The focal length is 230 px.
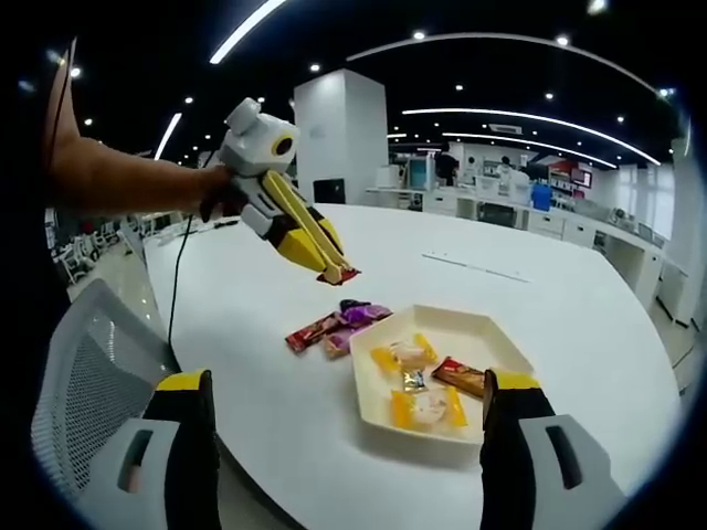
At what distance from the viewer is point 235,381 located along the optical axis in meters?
0.236

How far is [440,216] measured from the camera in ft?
3.565

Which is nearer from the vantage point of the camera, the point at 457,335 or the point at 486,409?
the point at 486,409

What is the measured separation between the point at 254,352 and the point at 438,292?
0.334 metres

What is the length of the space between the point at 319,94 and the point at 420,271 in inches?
127.49

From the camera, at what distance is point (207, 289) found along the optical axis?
459 mm

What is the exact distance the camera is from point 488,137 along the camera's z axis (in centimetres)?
454.1

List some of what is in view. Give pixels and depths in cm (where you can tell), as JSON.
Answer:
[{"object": "tray", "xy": [492, 332], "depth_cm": 26.3}, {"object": "tabletop", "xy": [574, 298]}, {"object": "packet", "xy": [348, 274], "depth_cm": 24.2}]

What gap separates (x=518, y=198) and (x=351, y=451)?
258.3cm

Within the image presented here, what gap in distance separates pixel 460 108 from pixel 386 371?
5.267 meters

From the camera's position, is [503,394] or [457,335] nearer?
[503,394]

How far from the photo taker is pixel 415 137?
530.8 centimetres

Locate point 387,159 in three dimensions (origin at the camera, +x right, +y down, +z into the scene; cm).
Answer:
(57.2, -171.3, 329.7)

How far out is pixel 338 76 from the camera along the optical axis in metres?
2.273

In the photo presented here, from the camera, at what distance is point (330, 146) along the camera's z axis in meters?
2.755

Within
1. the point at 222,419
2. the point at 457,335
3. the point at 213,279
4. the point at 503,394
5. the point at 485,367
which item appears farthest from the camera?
the point at 213,279

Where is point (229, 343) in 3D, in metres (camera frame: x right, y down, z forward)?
(-0.179, 0.110, 0.299)

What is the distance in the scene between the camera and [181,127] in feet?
10.625
